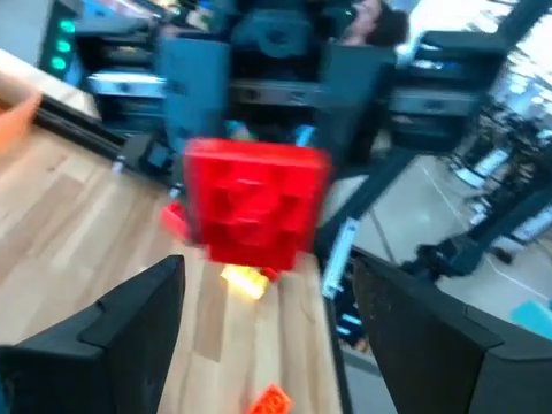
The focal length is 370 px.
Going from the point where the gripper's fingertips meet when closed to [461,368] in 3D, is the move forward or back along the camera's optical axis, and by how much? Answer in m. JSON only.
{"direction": "back", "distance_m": 0.043}

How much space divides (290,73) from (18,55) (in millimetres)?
2838

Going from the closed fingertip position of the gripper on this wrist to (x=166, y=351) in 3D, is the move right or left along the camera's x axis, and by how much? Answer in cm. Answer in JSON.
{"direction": "left", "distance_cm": 2.6}

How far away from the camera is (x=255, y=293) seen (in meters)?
0.568

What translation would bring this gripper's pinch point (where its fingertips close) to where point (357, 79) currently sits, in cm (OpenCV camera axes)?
(3.4, -7.5, 5.4)

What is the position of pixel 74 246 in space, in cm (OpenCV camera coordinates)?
(-26.0, 5.1, 45.7)

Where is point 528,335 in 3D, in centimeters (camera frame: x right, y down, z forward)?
(4.4, 2.2, 6.8)

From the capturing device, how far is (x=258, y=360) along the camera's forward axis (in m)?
0.488

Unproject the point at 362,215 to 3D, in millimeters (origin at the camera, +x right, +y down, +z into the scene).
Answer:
(159, 16, 706)

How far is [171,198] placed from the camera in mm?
641

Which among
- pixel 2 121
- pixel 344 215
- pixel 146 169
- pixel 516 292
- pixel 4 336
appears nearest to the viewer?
pixel 4 336

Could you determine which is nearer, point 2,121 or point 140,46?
point 140,46

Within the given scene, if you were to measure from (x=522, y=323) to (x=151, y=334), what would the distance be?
130.40 inches

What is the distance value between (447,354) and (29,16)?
3.668 m

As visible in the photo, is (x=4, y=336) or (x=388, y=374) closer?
(x=388, y=374)

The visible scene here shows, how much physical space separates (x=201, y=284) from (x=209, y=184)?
0.454 metres

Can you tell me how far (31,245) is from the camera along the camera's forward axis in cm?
42.4

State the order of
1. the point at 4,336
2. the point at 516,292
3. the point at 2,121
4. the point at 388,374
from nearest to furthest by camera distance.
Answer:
the point at 388,374
the point at 4,336
the point at 2,121
the point at 516,292

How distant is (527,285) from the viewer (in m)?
3.440

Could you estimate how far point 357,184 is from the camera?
0.704 meters

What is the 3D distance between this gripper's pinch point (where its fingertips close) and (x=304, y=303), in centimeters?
53.8

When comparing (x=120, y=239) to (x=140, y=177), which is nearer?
(x=120, y=239)

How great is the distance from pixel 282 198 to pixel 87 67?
12.1cm

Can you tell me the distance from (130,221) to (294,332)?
300 mm

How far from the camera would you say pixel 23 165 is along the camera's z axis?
50.8 centimetres

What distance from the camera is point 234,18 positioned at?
0.531ft

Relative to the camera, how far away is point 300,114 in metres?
0.178
